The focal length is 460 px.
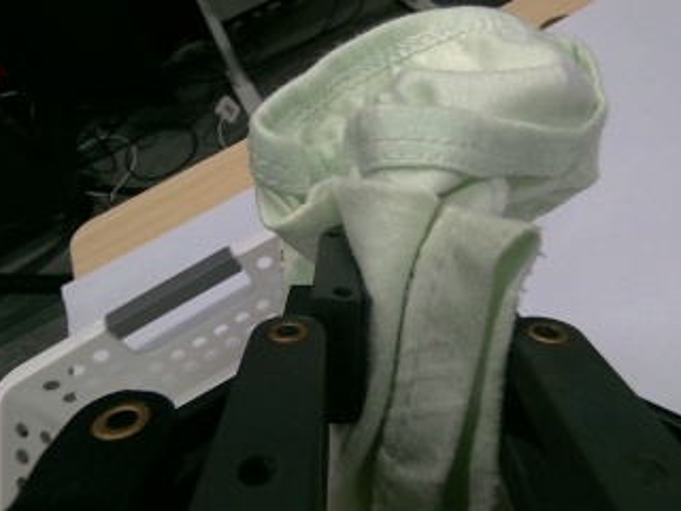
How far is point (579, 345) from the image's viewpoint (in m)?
0.07

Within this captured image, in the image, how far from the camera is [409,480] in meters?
0.07

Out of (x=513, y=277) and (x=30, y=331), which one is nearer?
(x=513, y=277)

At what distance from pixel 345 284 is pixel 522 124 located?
0.152ft

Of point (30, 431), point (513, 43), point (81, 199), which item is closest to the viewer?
point (513, 43)

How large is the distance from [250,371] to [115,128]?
6.534 feet

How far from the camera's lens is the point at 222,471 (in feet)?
0.16

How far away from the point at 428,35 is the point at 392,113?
30mm

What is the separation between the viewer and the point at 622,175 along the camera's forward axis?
31.7cm

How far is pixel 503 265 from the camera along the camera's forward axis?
72 millimetres

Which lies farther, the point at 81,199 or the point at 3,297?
the point at 81,199

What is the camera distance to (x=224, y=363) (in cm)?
30.7

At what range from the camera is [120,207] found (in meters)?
0.48

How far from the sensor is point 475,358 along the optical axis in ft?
0.24

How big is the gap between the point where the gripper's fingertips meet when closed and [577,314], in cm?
20.5

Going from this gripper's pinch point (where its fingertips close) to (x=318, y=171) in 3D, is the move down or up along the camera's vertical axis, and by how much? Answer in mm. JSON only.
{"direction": "up", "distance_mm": 28}

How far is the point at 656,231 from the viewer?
0.942 feet

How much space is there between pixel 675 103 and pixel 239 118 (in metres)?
1.48

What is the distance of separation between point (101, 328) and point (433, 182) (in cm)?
22.8

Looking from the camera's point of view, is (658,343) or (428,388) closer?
(428,388)

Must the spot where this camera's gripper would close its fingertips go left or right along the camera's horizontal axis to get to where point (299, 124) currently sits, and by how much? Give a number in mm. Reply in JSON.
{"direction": "left", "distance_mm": 24}

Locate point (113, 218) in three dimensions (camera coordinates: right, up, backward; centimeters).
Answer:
(-22.7, 3.7, -47.0)

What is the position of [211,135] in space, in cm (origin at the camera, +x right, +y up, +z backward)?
(-44.8, 41.9, -162.7)

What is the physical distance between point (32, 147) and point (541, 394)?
68.46 inches

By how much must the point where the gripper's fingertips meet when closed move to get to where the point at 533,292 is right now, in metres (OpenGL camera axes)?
(0.107, -0.016, -0.173)

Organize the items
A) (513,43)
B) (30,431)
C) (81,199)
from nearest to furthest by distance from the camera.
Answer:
(513,43), (30,431), (81,199)

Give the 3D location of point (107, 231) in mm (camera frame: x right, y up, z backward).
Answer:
(-229, 24, -461)
